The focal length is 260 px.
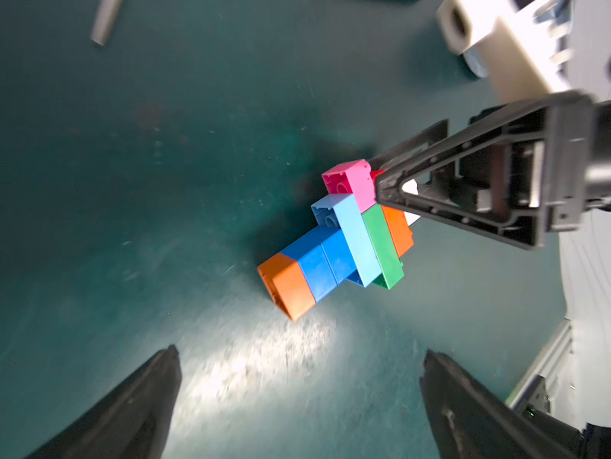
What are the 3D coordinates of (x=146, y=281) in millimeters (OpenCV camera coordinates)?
(-90, 27, 144)

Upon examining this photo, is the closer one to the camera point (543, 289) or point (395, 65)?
point (395, 65)

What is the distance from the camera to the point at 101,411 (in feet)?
0.216

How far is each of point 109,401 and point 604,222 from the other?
29.21 inches

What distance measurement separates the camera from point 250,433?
180mm

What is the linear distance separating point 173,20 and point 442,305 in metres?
0.347

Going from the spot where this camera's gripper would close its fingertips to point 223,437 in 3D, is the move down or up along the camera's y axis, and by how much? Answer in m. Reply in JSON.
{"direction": "down", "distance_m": 0.079}

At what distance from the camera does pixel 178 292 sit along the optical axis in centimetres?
15.4

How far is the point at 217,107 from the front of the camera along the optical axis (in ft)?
0.530

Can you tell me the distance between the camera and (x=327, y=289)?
17.9cm

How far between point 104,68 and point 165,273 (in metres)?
0.107

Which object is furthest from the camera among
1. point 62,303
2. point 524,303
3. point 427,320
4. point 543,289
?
point 543,289

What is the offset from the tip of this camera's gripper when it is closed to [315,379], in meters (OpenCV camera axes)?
(0.008, 0.064, 0.112)

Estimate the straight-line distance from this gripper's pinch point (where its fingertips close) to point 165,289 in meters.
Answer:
0.098

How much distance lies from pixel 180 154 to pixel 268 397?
0.545 feet

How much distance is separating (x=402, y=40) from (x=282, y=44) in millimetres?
143

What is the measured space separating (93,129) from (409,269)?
0.273 m

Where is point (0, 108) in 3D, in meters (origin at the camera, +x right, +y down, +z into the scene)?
(-0.136, -0.051, 0.112)

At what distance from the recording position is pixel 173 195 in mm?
150

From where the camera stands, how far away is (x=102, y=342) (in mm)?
135

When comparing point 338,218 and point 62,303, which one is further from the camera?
point 338,218

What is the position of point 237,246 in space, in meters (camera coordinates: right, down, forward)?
(-0.045, 0.010, 0.172)

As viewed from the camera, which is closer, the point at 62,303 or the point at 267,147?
the point at 62,303

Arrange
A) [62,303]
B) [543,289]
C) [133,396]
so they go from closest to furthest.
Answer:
1. [133,396]
2. [62,303]
3. [543,289]

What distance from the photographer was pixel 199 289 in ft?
0.524

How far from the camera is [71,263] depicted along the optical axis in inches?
4.99

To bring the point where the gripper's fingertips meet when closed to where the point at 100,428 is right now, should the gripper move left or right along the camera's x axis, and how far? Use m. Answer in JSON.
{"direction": "left", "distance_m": 0.048}
